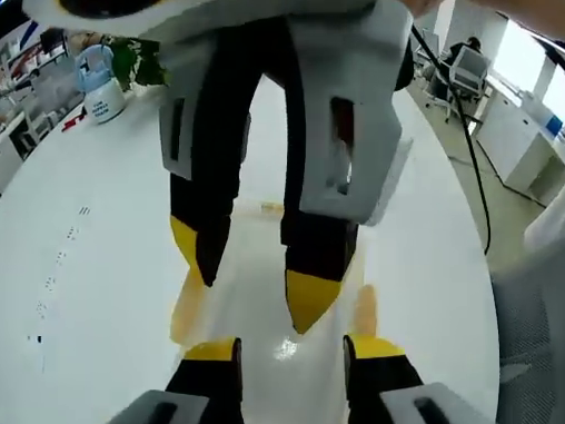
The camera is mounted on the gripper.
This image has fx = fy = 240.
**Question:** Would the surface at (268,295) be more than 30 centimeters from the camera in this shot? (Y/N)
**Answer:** N.

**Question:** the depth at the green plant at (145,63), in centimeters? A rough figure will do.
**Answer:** 35 centimeters.

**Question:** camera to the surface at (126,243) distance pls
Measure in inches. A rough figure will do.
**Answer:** 9 inches.

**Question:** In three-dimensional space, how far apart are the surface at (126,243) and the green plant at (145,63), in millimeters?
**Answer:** 365 millimeters.

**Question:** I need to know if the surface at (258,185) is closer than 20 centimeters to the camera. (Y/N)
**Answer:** N.

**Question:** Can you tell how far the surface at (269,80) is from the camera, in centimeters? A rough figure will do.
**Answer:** 53 centimeters.

